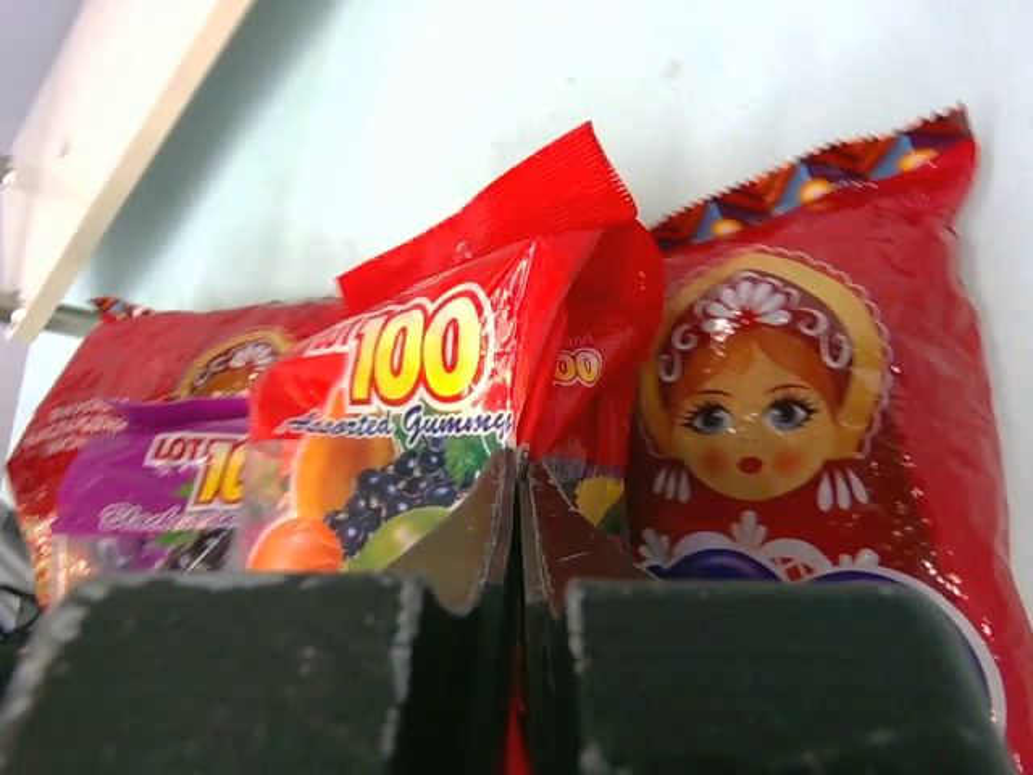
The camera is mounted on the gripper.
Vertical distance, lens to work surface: 21.0 cm
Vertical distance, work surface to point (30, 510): 9.8 cm
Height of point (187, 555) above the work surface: 9.0 cm
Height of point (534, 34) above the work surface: 0.0 cm
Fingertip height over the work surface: 8.9 cm
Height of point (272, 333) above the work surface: 4.8 cm
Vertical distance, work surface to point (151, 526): 9.7 cm
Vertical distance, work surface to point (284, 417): 10.3 cm
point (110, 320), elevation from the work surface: 7.0 cm
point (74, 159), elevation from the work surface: 6.6 cm
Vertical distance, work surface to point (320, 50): 0.0 cm
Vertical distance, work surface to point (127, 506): 10.3 cm
